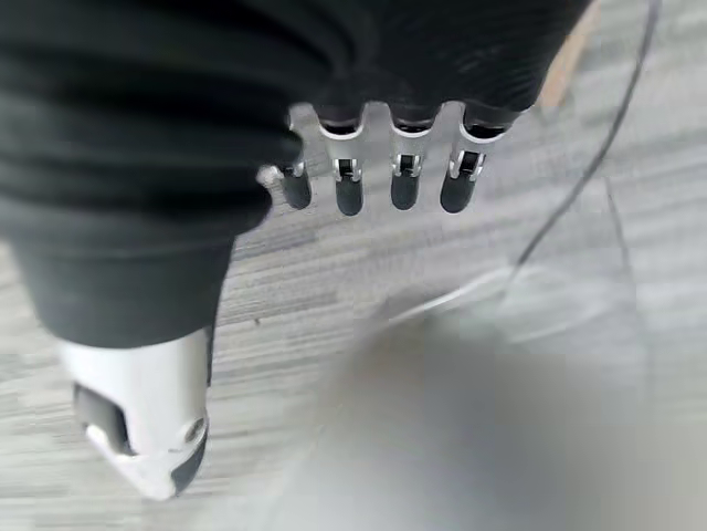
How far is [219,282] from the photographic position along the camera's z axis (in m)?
0.067

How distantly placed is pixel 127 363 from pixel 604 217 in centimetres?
70.6

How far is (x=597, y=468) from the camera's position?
515mm

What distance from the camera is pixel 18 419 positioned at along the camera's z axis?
0.767 meters

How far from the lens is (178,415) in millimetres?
73

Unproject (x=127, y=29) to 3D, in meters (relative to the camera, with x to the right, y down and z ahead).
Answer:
(-0.024, -0.029, 0.039)

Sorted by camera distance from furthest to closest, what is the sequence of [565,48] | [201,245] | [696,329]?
1. [696,329]
2. [565,48]
3. [201,245]

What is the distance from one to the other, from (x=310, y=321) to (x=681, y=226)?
2.045 ft

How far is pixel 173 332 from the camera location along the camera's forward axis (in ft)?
0.200

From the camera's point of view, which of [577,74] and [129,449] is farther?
[577,74]

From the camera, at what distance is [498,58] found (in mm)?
69

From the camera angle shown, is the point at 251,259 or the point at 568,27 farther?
the point at 251,259

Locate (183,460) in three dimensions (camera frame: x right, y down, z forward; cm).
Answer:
(-3.7, 4.3, 8.5)

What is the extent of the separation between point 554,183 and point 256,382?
0.636m

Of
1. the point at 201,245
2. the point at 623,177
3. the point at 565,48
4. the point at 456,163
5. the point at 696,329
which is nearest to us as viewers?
the point at 201,245

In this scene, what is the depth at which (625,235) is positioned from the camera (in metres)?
0.557

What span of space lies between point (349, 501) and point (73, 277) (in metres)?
0.654

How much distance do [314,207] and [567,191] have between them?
44.4cm

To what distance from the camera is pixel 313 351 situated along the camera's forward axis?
0.642 meters

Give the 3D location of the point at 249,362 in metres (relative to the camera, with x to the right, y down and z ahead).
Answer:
(-0.168, 0.153, 0.665)

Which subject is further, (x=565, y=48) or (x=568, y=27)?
(x=565, y=48)

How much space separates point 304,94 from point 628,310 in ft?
2.199

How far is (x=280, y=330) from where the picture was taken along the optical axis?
66.1 cm
